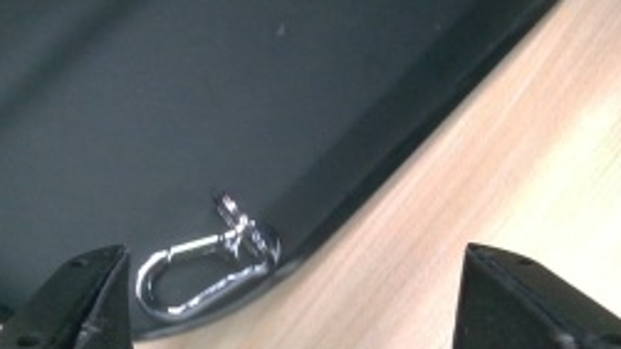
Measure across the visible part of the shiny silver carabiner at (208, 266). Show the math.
True span: about 4.5 cm
Edges: (155, 316), (257, 222)
Apparent span = sqrt((257 - 155)^2 + (316 - 222)^2) = 139 px
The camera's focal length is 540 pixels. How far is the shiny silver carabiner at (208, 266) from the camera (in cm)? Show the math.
Depth = focal length * true span / apparent span = 540 * 4.5 / 139 = 17.5 cm
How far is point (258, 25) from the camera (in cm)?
18.6
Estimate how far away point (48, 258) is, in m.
0.17
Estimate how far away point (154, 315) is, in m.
0.17
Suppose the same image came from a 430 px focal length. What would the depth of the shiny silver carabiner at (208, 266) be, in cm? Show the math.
Depth = focal length * true span / apparent span = 430 * 4.5 / 139 = 13.9 cm
